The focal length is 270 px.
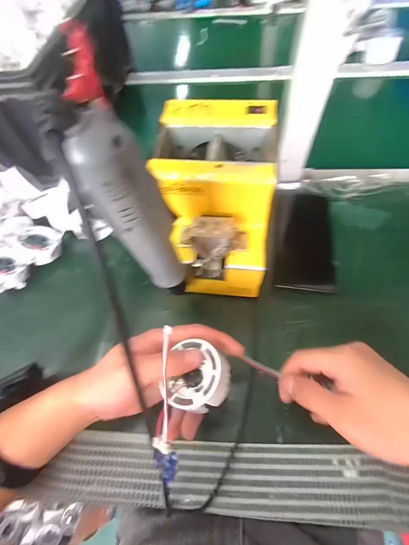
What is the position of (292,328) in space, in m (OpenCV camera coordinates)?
(0.106, 0.068, 0.329)

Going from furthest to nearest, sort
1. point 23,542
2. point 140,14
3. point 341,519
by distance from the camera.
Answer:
point 140,14, point 23,542, point 341,519

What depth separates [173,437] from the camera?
218 millimetres

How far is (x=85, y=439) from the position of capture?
27.3 centimetres

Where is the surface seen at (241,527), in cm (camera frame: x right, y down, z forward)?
(4.7, 32.4, 34.6)

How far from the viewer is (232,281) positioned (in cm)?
31.9

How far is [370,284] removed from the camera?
0.361 meters

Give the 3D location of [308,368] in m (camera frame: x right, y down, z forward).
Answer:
(0.090, 0.083, 0.235)

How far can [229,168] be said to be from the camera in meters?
0.260

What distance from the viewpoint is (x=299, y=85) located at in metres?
0.309

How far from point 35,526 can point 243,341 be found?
0.772 m

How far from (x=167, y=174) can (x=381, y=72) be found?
0.670 meters

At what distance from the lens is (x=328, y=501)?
251 millimetres

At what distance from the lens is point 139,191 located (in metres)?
0.152

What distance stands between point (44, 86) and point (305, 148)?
354mm

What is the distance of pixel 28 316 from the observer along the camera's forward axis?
0.362 m

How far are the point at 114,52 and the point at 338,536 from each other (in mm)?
954

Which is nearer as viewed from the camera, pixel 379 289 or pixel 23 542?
pixel 379 289

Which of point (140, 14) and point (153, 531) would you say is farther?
point (140, 14)

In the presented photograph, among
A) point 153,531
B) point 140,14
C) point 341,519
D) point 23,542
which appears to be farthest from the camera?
point 140,14

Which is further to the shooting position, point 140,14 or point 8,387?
point 140,14

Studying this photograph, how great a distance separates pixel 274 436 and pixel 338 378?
0.343ft

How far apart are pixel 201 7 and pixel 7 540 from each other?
152.9 cm
